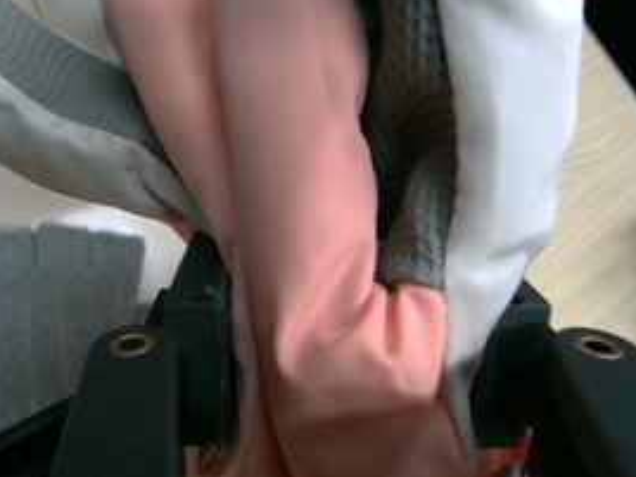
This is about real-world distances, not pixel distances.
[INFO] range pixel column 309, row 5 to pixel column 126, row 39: 2.8 centimetres.
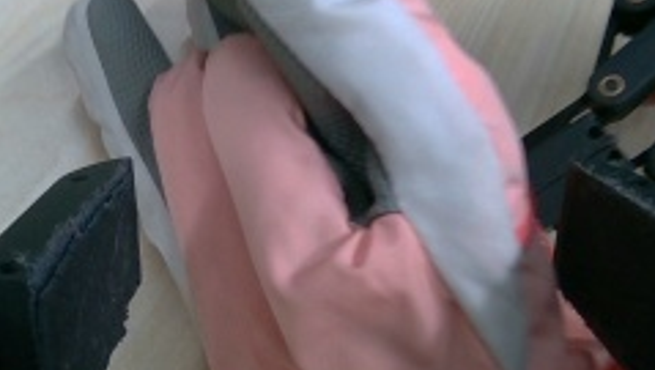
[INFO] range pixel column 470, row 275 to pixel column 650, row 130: 18.5 centimetres.
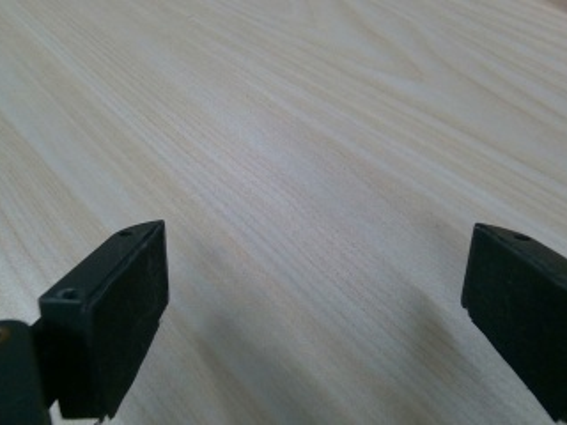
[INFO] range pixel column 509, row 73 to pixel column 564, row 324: 13.3 centimetres.
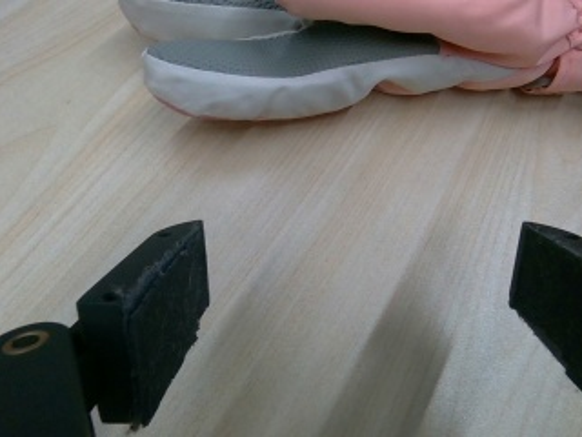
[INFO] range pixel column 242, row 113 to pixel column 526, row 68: 9.9 centimetres.
